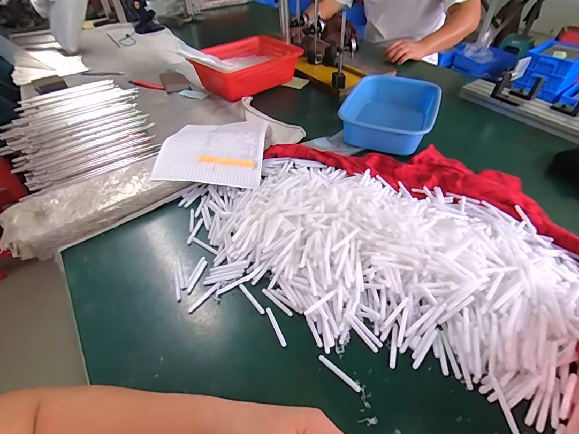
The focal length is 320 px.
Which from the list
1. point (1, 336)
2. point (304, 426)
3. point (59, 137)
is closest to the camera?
point (304, 426)

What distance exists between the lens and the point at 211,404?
288 millimetres

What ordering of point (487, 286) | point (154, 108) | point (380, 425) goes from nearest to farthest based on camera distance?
1. point (380, 425)
2. point (487, 286)
3. point (154, 108)

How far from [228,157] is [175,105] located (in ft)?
1.16

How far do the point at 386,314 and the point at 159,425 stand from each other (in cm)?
29.5

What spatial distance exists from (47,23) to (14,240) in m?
1.01

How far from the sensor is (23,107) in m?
0.84

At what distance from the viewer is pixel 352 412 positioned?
354mm

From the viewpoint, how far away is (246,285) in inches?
18.57

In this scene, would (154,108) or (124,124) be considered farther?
(154,108)

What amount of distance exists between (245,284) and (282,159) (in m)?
0.32

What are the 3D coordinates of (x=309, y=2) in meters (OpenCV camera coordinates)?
(0.066, -0.705, 1.045)

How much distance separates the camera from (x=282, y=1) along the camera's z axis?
3.251 ft

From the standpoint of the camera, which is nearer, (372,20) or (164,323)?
(164,323)

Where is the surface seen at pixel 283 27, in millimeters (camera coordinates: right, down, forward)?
(-20, -630, 1055)

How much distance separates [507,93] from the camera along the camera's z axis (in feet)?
2.77

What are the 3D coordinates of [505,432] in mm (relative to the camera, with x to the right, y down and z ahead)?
(231, 231, 340)

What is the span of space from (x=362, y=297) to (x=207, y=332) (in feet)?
0.71

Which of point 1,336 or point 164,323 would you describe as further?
point 1,336

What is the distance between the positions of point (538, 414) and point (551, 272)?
0.636ft

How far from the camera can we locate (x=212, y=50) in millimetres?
965

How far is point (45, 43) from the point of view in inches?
46.13

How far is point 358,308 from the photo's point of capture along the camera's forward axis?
432 millimetres
